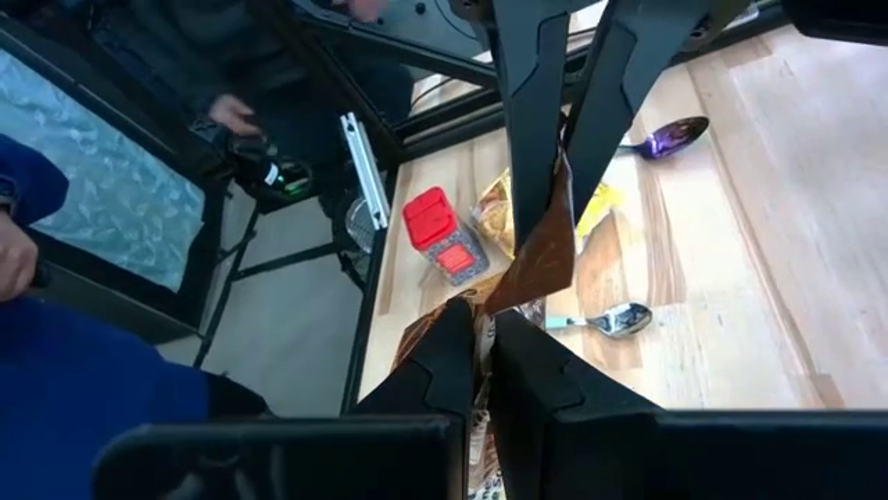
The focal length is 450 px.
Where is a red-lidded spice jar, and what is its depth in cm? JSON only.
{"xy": [446, 242], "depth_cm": 42.2}
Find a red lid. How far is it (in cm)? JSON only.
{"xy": [430, 215], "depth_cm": 43.0}
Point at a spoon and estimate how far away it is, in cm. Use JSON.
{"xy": [680, 132], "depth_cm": 41.4}
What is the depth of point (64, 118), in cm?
191.0
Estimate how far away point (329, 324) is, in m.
1.74
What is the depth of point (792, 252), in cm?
33.1
